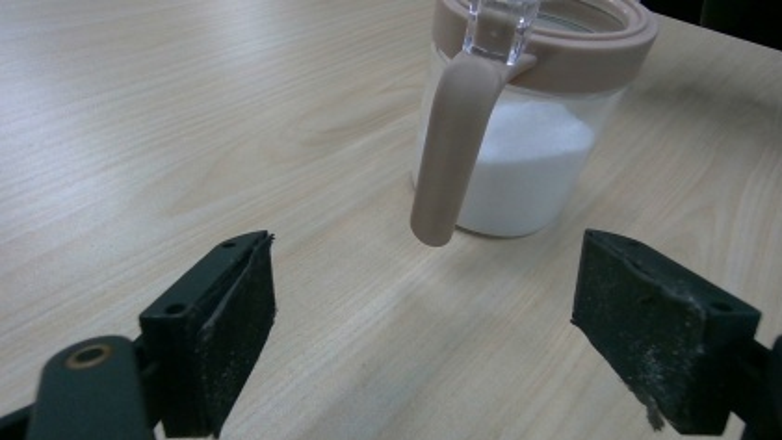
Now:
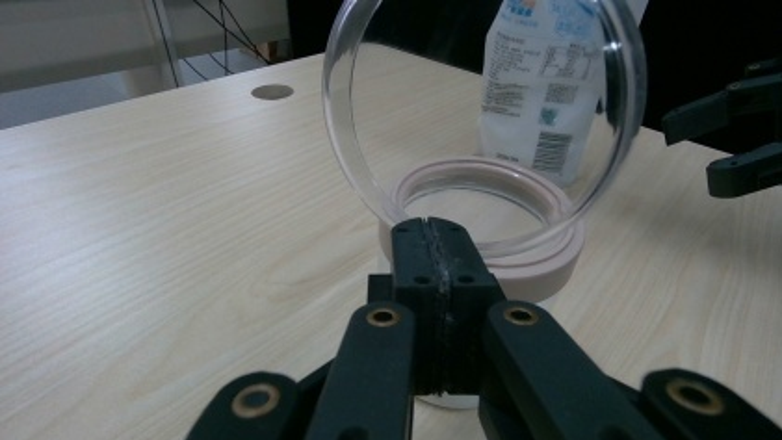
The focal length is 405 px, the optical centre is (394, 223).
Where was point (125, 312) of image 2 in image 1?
[154, 147]
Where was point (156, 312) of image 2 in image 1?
[187, 148]
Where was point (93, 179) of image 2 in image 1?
[106, 35]
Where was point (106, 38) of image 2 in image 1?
out of view
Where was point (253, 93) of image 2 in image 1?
out of view
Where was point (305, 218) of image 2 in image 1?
[332, 79]
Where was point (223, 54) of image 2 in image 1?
out of view
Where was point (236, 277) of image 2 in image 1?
[266, 124]
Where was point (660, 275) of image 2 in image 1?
[698, 146]
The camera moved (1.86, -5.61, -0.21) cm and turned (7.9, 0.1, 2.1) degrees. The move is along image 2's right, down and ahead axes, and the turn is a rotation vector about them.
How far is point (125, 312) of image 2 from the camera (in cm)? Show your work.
Match in image 1: (154, 147)
Lens distortion: small
Without the rotation = (154, 147) rotated by (-7.9, -0.1, -2.1) degrees = (155, 212)
Disparity in y = 212 - 312 = -100 px
Pixels from centre = 212 - 223 = -11 px
Depth = (focal length × move down - pixels from centre × move ahead) / disparity = (405 × (-5.61) - (-11) × (-0.21)) / (-100) = (-2272.05 - 2.31) / (-100) = -2274.36 / (-100) = 22.7 cm
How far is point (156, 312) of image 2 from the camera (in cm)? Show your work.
Match in image 1: (187, 148)
Lens distortion: small
Without the rotation = (187, 148) rotated by (-7.9, -0.1, -2.1) degrees = (188, 212)
Disparity in y = 212 - 312 = -100 px
Pixels from centre = 212 - 223 = -11 px
Depth = (focal length × move down - pixels from centre × move ahead) / disparity = (405 × (-5.61) - (-11) × (-0.21)) / (-100) = (-2272.05 - 2.31) / (-100) = -2274.36 / (-100) = 22.7 cm
